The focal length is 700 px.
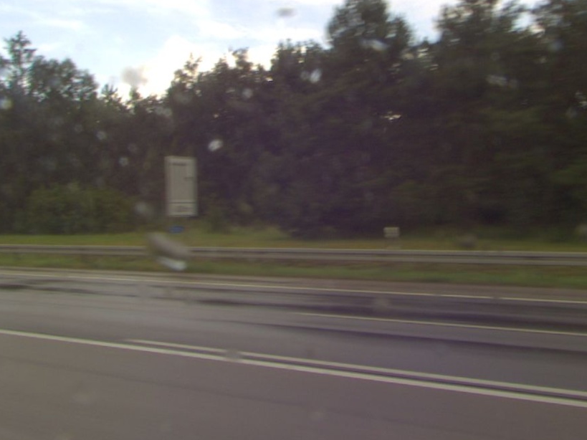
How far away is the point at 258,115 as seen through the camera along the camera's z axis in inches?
1943

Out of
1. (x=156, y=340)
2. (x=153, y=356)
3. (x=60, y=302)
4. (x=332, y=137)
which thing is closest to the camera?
(x=153, y=356)

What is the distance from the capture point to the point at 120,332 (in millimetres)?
9669

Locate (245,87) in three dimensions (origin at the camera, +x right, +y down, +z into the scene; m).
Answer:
(-3.36, -8.91, 49.27)

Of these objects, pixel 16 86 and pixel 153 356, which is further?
pixel 16 86

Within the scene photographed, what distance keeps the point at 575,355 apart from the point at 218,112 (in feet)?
156

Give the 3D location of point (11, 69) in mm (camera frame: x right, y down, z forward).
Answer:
(-19327, -9949, 48627)

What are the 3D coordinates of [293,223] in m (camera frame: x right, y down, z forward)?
(0.02, 0.16, 30.82)

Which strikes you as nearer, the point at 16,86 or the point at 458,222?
the point at 458,222

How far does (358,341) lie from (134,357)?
272 cm

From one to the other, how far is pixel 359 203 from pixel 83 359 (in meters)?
22.5

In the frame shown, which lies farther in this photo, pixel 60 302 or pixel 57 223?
pixel 57 223

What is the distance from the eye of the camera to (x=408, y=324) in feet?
33.6

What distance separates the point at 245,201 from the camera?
153 ft

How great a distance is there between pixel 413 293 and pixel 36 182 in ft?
123

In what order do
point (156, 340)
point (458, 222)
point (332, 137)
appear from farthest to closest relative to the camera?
point (458, 222) > point (332, 137) > point (156, 340)

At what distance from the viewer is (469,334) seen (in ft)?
30.7

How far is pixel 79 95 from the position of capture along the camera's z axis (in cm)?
5198

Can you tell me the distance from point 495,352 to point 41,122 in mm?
45786

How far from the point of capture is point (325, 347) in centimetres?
837

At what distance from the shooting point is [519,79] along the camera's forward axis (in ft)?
96.8

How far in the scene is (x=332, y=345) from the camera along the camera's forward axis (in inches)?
335

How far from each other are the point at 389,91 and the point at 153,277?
48.8ft
